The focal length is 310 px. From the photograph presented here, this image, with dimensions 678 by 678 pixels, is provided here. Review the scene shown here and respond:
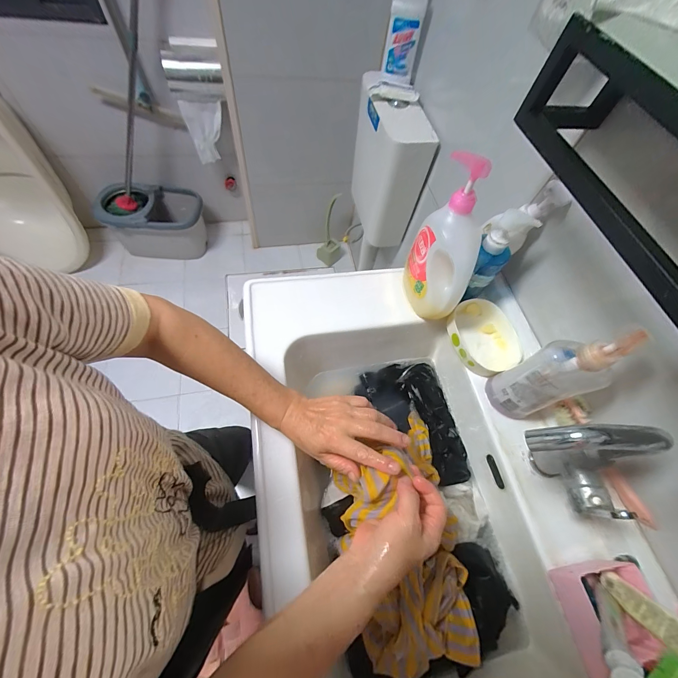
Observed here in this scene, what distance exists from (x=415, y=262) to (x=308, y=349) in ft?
0.80

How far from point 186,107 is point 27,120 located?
67.5 centimetres

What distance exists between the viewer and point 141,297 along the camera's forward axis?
32.0cm

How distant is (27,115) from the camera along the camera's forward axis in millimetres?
1281

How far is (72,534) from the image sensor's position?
0.18 meters

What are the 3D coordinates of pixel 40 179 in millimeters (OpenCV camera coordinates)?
(-1375, -736, 1415)

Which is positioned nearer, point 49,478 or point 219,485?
point 49,478

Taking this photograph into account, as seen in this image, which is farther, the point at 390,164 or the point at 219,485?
the point at 390,164

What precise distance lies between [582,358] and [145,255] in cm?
192.9

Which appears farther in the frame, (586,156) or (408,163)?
(408,163)

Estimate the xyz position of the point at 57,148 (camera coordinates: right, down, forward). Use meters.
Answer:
(-1.262, -0.855, 1.377)

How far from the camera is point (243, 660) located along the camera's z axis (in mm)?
257

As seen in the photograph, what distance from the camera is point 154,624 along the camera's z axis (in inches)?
8.00

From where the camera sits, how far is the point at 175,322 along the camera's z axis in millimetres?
342

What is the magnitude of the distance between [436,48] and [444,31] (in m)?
0.03

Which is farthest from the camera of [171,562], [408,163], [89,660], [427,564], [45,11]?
[45,11]

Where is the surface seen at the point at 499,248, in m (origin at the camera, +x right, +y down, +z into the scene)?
(0.254, -0.143, 0.487)

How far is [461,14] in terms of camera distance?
69.7 cm

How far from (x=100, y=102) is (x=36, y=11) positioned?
281mm

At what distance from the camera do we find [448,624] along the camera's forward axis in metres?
0.42

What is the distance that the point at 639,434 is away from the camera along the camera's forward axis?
0.979ft

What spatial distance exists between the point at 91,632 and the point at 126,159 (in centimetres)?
188.3

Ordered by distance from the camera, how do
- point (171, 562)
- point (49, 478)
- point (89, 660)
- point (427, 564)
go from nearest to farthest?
point (89, 660) → point (49, 478) → point (171, 562) → point (427, 564)
